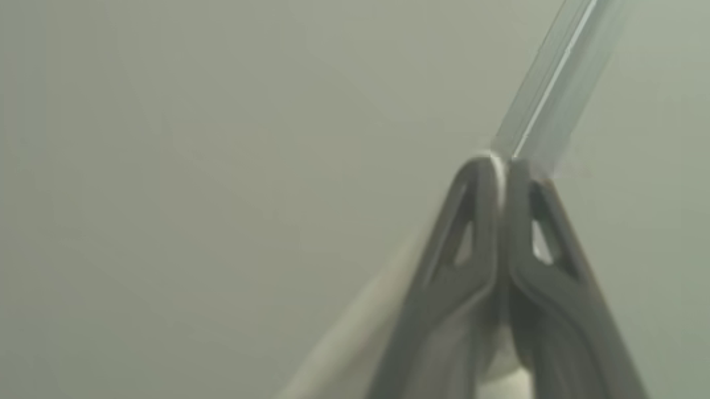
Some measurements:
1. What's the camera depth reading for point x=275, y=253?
0.526 meters.
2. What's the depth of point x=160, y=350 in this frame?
0.524 meters.
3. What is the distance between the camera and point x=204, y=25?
0.477 meters.
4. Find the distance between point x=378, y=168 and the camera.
0.526 meters.
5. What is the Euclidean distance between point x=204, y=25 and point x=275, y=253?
0.175 meters.
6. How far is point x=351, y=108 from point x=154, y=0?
0.153 meters.
